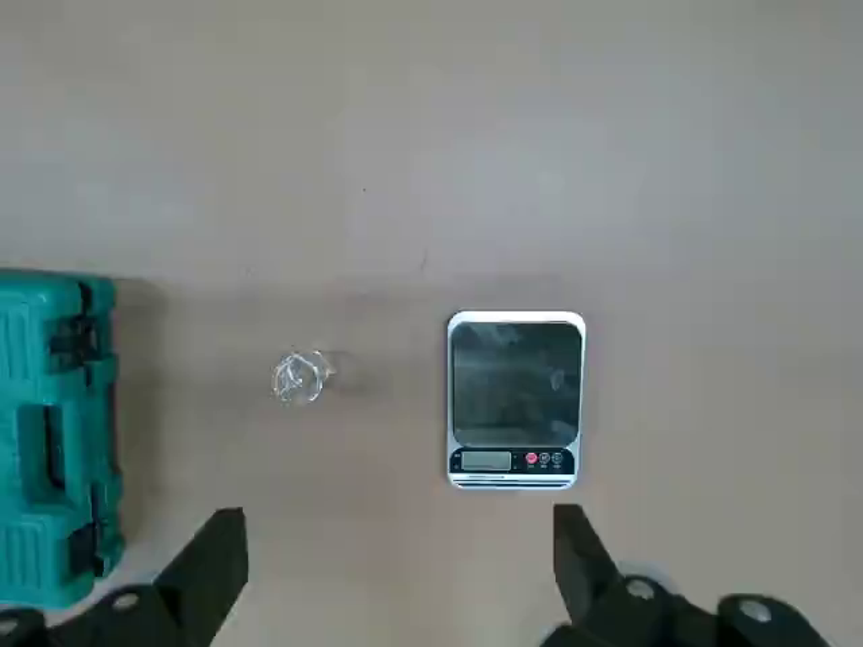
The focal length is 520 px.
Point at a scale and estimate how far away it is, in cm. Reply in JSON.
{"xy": [514, 363], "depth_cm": 55.7}
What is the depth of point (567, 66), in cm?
53.0
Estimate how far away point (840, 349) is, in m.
0.57
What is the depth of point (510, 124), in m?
0.54
